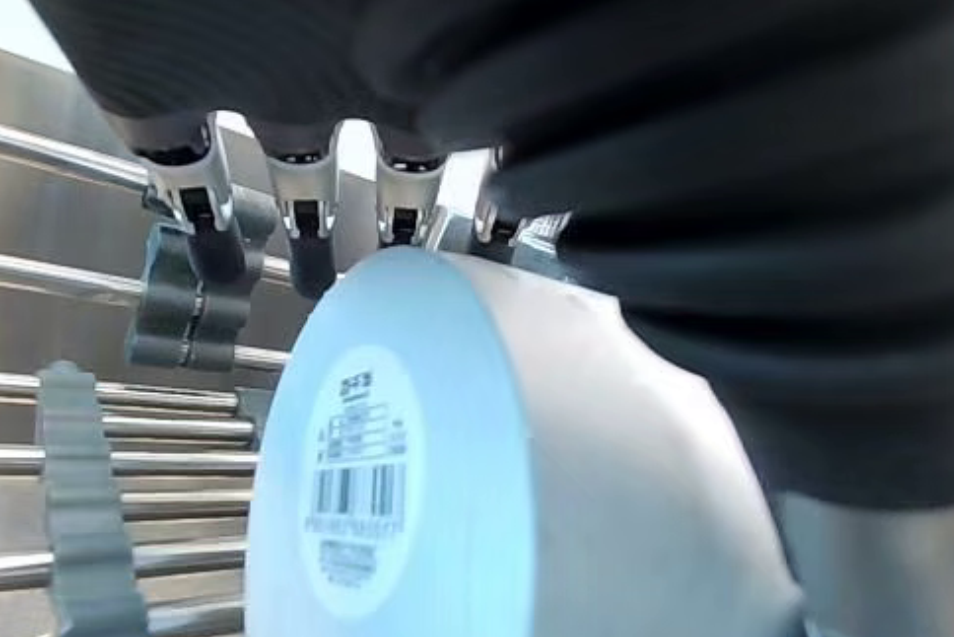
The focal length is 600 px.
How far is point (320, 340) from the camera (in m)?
0.115
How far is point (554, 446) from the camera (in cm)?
7.0
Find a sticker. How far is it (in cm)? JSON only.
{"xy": [361, 468], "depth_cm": 9.4}
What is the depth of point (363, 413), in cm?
9.7
